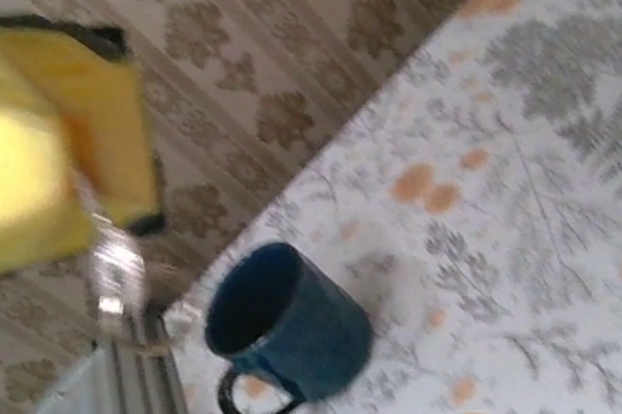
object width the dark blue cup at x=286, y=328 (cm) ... 10.6
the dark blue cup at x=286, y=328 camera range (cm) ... 40.2
